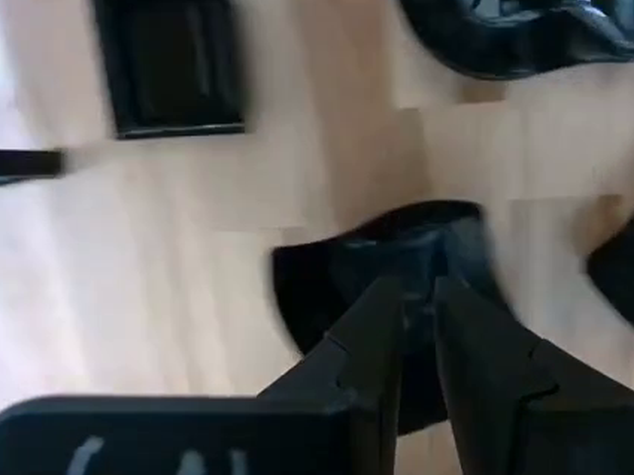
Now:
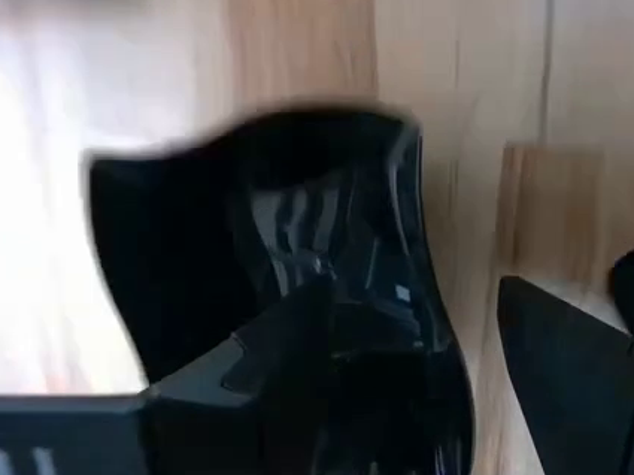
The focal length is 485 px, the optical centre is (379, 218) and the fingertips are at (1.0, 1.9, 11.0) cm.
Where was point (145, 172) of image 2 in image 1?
[301, 250]
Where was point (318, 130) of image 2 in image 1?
[416, 215]
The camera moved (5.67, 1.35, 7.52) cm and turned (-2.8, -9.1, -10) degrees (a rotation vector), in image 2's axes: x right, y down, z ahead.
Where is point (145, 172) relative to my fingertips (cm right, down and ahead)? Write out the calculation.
In image 1: (301, 250)
Lens distortion: small
Corrected for the turn = (301, 250) rotated by (2.8, 9.1, 10) degrees = (376, 219)
Shift in x = 376 − 145 = 231 px
Pixels from centre = 376 − 379 = -3 px
Depth = (focal length × move right − pixels from centre × move ahead) / shift = (485 × 5.67 − (-3) × 7.52) / 231 = (2749.95 − (-22.56)) / 231 = 2772.51 / 231 = 12.0 cm
Right of the camera = (x − centre x) × depth / focal length = (145 − 379) × 12.0 / 485 = -5.8 cm
Down from the camera = (y − centre y) × depth / focal length = (172 − 218) × 12.0 / 485 = -1.1 cm
Offset = (right, down, depth) − fingertips = (-5.8, -1.1, 12.0) − (1.0, 1.9, 11.0) = (-6.8, -3.0, 1.0) cm
Between the fingers? no
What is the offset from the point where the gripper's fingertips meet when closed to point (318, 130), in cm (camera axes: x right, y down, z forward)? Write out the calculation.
In image 1: (416, 215)
Lens distortion: small
Corrected for the turn = (416, 215) rotated by (2.8, 9.1, 10) degrees = (497, 204)
Shift in x = 497 − 318 = 179 px
Pixels from centre = 497 − 379 = 118 px
Depth = (focal length × move right − pixels from centre × move ahead) / shift = (485 × 5.67 − 118 × 7.52) / 179 = (2749.95 − 887.36) / 179 = 1862.59 / 179 = 10.4 cm
Right of the camera = (x − centre x) × depth / focal length = (318 − 379) × 10.4 / 485 = -1.3 cm
Down from the camera = (y − centre y) × depth / focal length = (130 − 218) × 10.4 / 485 = -1.9 cm
Offset = (right, down, depth) − fingertips = (-1.3, -1.9, 10.4) − (1.0, 1.9, 11.0) = (-2.3, -3.8, -0.6) cm
Between the fingers? no
